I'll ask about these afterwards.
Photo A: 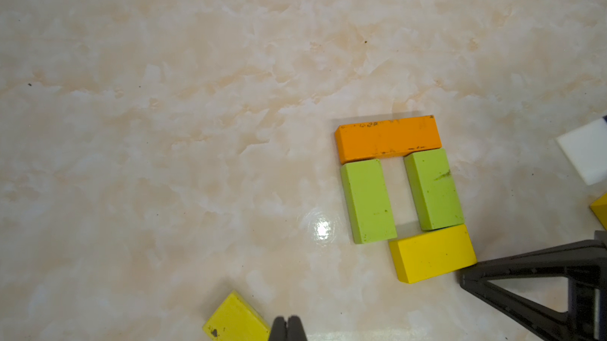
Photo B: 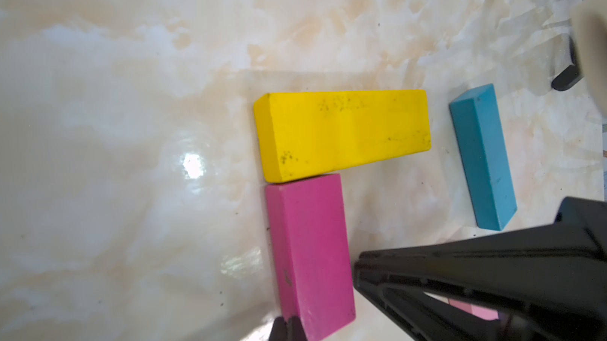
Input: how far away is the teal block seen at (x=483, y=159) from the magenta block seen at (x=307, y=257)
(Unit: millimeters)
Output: 141 millimetres
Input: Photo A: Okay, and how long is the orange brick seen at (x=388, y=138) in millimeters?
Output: 89 millimetres
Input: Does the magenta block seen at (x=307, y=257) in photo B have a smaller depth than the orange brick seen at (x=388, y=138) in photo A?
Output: yep
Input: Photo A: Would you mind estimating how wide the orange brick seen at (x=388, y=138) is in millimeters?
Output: 30 millimetres
